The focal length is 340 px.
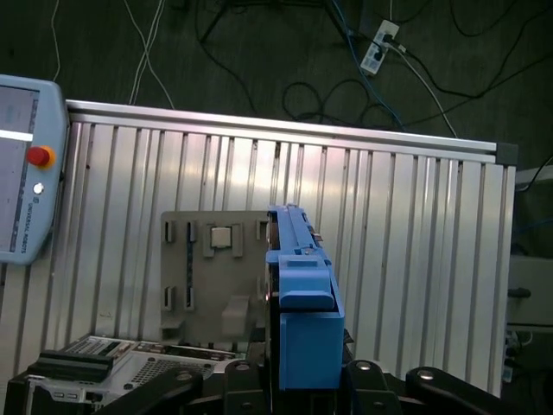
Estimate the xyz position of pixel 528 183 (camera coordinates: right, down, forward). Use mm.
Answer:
(1024, -112, 1368)

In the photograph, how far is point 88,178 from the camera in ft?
1.910

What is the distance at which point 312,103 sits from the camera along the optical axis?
1.445 metres

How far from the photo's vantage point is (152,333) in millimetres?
570

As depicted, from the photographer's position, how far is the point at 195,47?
144.5 centimetres

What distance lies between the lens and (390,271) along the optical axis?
0.584 meters

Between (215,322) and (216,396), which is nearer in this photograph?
(216,396)

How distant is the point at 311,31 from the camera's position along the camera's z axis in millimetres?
1449

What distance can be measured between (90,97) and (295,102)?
0.867 metres

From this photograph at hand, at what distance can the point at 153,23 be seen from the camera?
1.448 m

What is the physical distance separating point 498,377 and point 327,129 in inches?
20.32

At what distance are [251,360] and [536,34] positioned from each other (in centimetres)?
197.2

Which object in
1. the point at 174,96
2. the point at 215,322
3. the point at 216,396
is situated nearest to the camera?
the point at 216,396

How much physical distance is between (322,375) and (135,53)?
1.635m

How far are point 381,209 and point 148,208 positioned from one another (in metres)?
0.398

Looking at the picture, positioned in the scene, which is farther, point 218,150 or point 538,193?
point 538,193

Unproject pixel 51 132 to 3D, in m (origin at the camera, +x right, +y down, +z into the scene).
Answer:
(-0.354, -0.125, 0.539)

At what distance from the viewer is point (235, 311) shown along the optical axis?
441mm

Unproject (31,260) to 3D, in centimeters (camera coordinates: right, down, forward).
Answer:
(-38.7, 7.8, 54.0)

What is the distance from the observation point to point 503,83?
4.834 feet

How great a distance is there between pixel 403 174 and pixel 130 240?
1.575 feet

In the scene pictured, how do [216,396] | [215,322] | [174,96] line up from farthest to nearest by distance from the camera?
1. [174,96]
2. [215,322]
3. [216,396]
